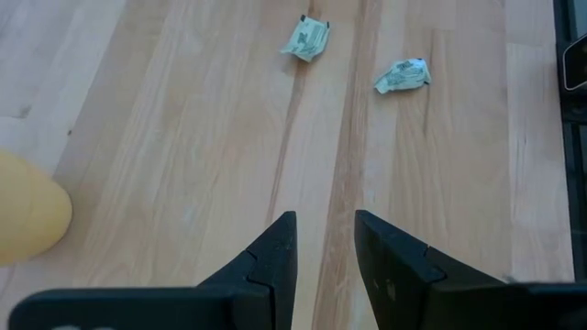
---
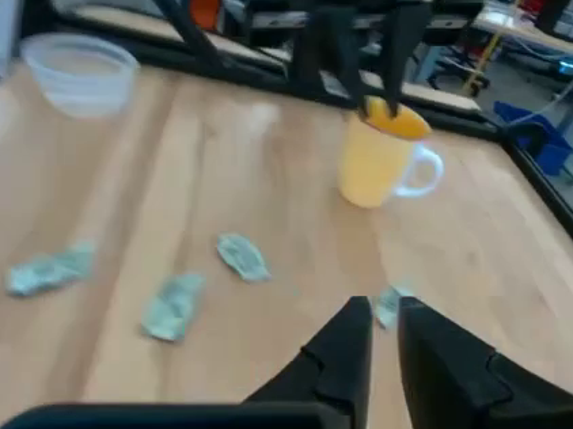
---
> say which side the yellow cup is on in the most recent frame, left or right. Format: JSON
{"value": "right"}
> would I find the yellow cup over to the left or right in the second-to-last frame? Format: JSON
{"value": "left"}
